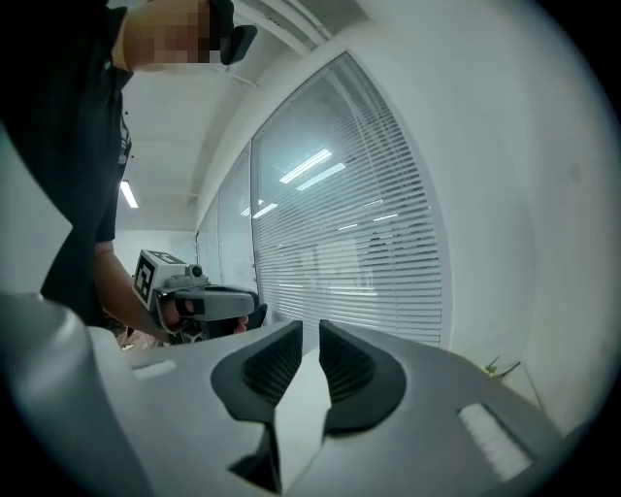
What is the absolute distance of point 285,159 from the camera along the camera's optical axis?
0.866 metres

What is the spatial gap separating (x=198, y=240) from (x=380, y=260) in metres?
3.571

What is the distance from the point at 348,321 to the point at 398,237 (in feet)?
1.330

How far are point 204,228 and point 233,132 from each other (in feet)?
5.711

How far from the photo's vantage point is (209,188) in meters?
2.058

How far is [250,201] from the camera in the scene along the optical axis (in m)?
1.133

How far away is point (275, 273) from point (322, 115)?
1.006 metres

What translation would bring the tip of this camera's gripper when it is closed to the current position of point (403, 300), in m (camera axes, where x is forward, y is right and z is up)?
(0.343, 0.334, -0.136)

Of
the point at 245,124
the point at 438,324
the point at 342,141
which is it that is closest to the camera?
the point at 438,324

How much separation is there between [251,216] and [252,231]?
0.401ft

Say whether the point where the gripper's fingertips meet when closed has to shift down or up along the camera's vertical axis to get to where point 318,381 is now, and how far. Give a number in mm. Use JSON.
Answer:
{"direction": "down", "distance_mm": 407}

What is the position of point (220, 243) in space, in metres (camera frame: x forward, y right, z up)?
(1.680, -1.135, 0.047)

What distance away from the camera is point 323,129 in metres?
0.670

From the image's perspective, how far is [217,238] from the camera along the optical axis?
177.1cm

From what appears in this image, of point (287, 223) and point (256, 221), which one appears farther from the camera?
point (256, 221)

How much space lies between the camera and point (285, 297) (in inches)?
34.07

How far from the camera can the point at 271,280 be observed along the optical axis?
0.967m

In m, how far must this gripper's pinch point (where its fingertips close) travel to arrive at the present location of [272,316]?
1.011

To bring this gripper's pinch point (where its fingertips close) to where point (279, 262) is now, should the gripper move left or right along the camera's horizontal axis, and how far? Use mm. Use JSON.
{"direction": "left", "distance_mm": 185}

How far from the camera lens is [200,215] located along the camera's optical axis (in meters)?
2.469

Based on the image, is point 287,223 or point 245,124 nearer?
point 287,223

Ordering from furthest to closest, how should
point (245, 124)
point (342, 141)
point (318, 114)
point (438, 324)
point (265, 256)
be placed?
point (245, 124) > point (265, 256) > point (318, 114) > point (342, 141) > point (438, 324)

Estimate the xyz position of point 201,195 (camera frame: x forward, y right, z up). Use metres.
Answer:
(2.453, -2.194, 1.031)

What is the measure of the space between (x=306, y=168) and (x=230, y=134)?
1.689 metres

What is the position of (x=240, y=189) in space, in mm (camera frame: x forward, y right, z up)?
(1317, -699, 567)

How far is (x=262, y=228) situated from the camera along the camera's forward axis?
103.1cm

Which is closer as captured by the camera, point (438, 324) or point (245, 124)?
point (438, 324)
